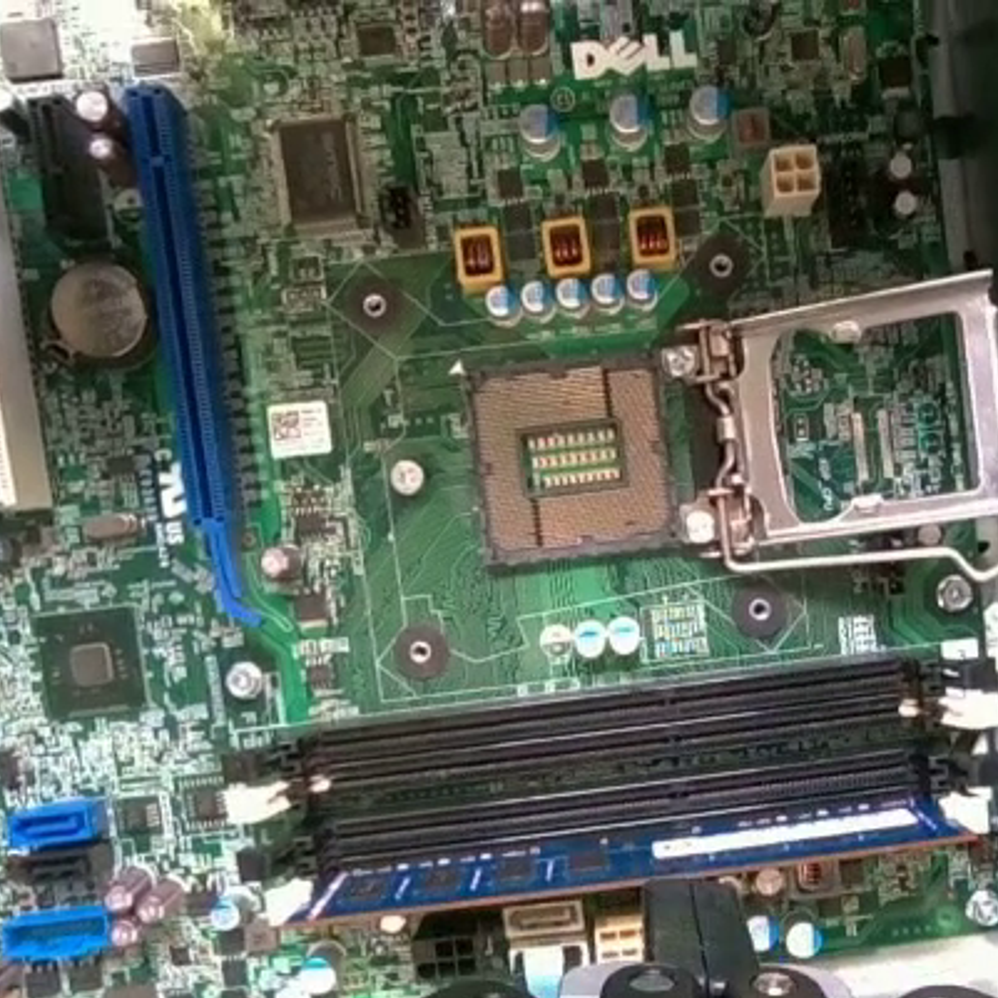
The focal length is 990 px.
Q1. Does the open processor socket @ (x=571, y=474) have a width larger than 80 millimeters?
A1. no

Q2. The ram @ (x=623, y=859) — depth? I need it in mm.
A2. It's roughly 203 millimeters from the lens.

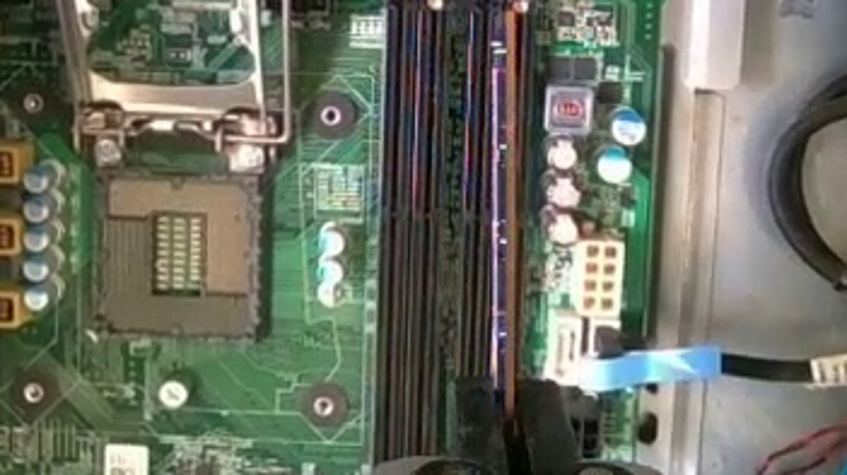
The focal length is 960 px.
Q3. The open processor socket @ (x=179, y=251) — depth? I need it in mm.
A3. It's roughly 241 millimeters from the lens.

